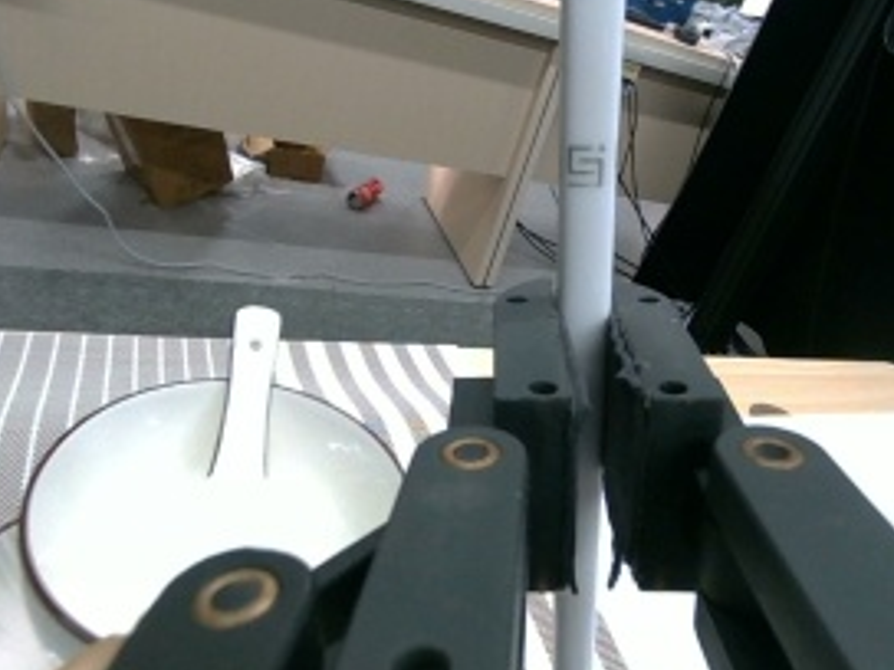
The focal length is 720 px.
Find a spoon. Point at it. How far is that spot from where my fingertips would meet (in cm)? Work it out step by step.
Where the fingertips would meet: at (577, 337), depth: about 11.4 cm
Spoon: at (244, 389), depth: about 26.1 cm
Forward = object depth - fingertip depth = 26.1 - 11.4 = 14.7 cm
Right of the fingertips: about -11.0 cm
Down from the fingertips: about 2.9 cm
Straight-line distance = sqrt(forward^2 + right^2 + down^2) = sqrt(14.7^2 + (-11.0)^2 + 2.9^2) = 18.6 cm
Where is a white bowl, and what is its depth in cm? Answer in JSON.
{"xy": [149, 513], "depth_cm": 22.9}
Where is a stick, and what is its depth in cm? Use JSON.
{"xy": [589, 93], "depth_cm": 8.9}
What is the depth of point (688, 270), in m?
1.78
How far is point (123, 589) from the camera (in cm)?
19.8
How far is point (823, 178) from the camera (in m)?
1.55
